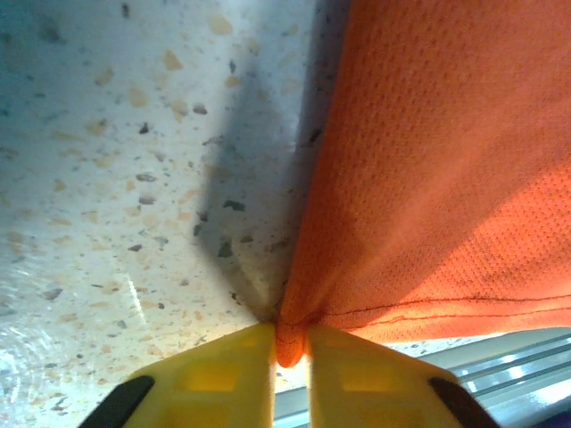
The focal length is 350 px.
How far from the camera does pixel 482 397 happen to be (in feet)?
0.692

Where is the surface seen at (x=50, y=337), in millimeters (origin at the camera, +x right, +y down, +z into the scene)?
(-47, 25, 68)

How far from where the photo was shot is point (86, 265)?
6.1 centimetres

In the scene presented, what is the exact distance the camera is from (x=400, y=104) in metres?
0.060

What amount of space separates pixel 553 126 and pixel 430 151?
31 mm

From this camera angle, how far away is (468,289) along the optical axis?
10.1cm

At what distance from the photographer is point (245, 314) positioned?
8.4 cm

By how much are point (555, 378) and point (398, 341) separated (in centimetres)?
22.7

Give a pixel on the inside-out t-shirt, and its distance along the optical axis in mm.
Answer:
(428,178), 71 mm

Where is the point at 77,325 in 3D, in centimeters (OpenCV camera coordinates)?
(-4.2, 2.2, 6.9)

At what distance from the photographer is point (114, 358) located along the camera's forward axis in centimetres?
7.8

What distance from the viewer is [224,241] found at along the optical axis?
6.8 cm

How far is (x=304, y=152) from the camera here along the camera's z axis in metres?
0.062

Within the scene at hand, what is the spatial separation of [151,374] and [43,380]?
3.1 centimetres

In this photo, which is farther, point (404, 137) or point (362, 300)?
point (362, 300)

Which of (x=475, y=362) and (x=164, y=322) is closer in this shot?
(x=164, y=322)

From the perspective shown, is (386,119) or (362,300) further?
(362,300)
